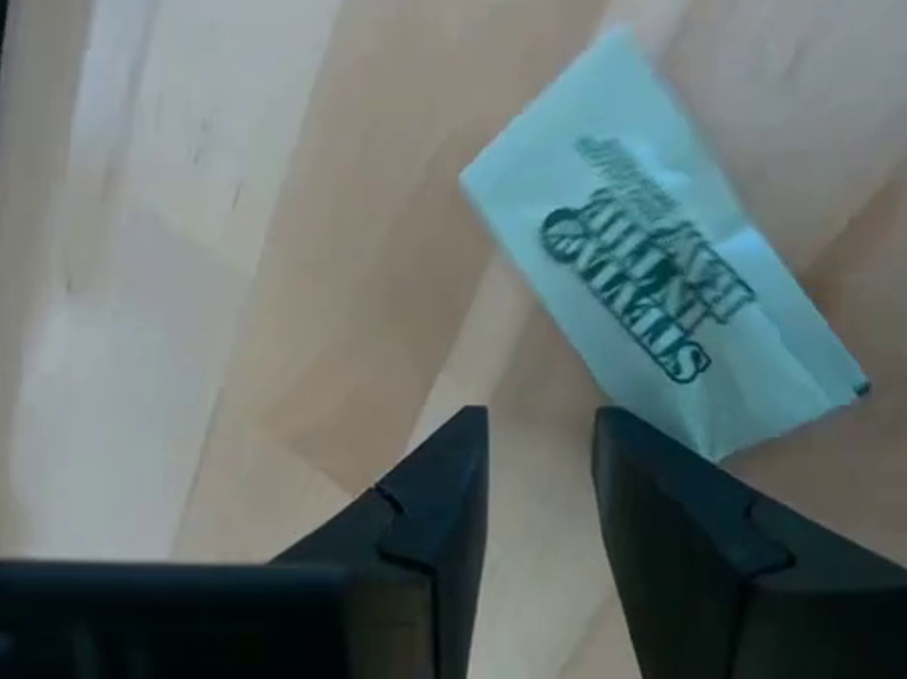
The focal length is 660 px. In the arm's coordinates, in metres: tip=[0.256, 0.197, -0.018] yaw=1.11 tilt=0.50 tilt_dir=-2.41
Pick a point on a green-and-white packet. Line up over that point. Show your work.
Green-and-white packet: pixel (706, 343)
Spot straight below the gripper: (524, 438)
Offset right in the image ≈ 0.029 m
Offset up in the image ≈ 0.019 m
Image right, in the arm's axes = (cos(yaw), sin(yaw)) = (cos(1.11), sin(1.11)) = (0.445, 0.896)
Image up, in the arm's axes = (-sin(yaw), cos(yaw)) = (-0.896, 0.445)
Move = offset right × image right + offset up × image up = 0.029 × (0.445, 0.896) + 0.019 × (-0.896, 0.445) = (-0.004, 0.034) m
Goal = tip + move = (0.256, 0.197) + (-0.004, 0.034) = (0.252, 0.231) m
Distance to move = √((-0.004)² + 0.034²) = 0.034 m
Lined up before moving (within 0.02 m)? 0.034 ≥ 0.02, so no
